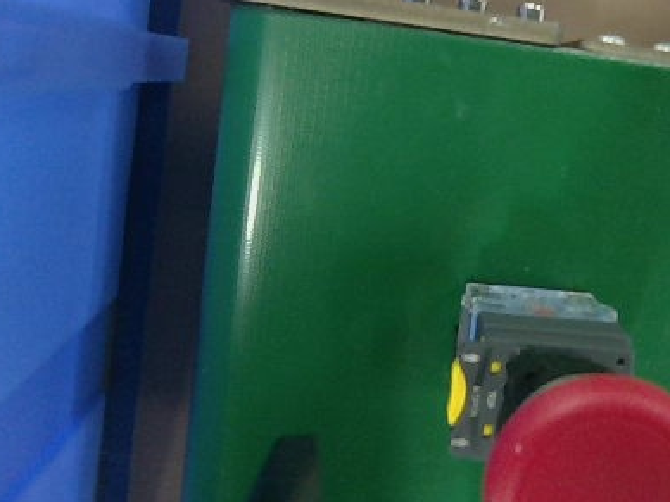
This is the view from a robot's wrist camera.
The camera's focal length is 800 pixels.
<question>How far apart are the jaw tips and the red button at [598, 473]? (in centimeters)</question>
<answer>around 2.4 cm</answer>
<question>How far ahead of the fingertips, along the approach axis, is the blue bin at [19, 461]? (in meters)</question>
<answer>around 0.027 m</answer>
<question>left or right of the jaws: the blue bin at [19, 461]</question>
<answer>left</answer>
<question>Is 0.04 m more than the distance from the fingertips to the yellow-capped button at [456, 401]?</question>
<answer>yes</answer>
